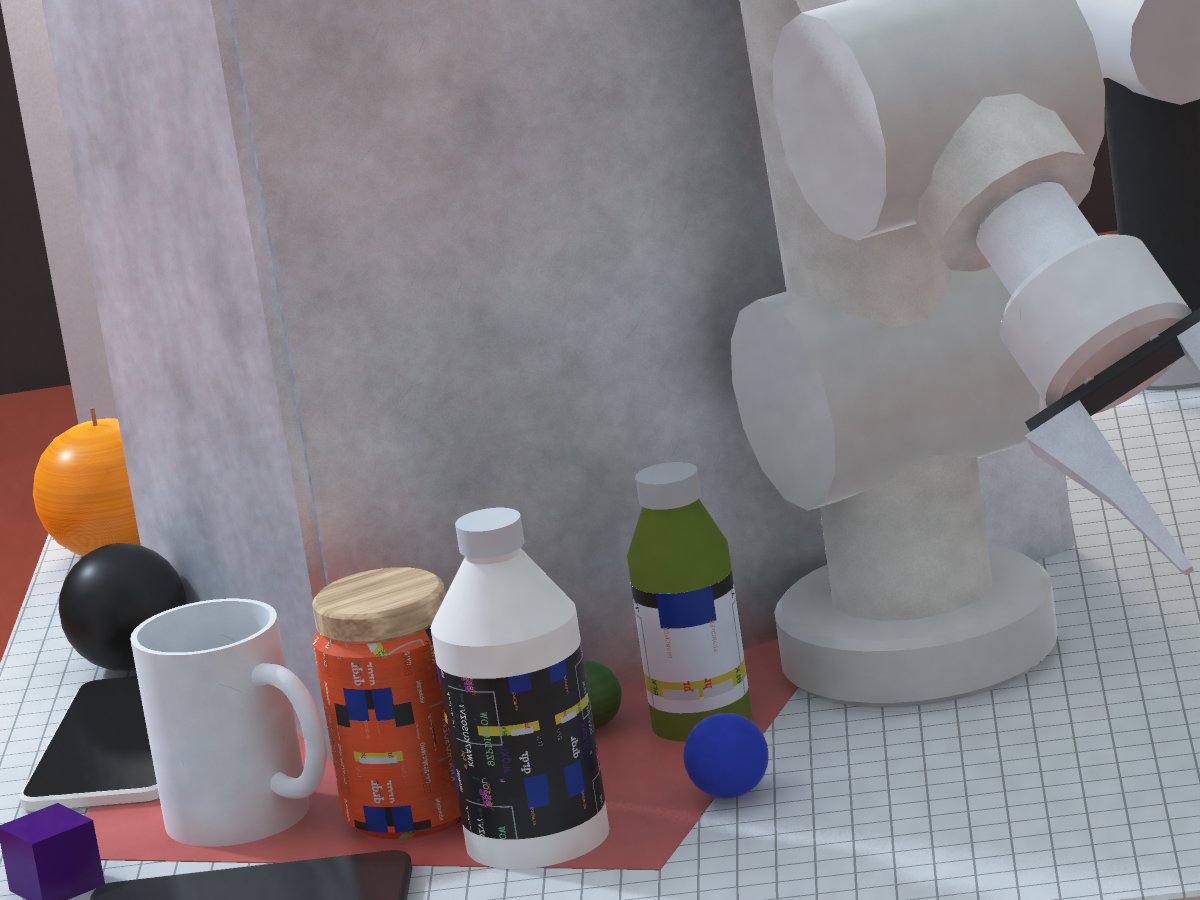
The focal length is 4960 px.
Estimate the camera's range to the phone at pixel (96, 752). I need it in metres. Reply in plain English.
Close to 2.47 m.

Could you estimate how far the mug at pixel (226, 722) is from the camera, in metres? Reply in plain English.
Roughly 2.33 m from the viewpoint.

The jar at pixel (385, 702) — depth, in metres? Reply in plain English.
The depth is 2.30 m.

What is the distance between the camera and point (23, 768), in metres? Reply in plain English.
2.48 m, roughly.

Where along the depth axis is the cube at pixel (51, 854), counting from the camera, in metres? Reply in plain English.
I'd say 2.31 m.

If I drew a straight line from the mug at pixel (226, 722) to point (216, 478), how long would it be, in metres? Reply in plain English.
0.19 m

